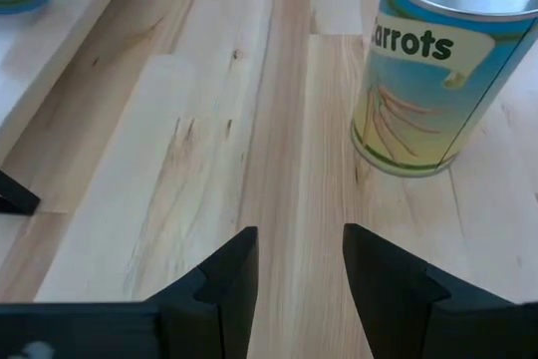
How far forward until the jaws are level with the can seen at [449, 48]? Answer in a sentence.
Projected onto the approach axis, the distance from the fingertips to the can seen at [449, 48] comes to 3.7 cm.
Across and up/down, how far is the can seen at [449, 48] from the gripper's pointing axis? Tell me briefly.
You'd move 5.9 cm to the right and 6.2 cm up.
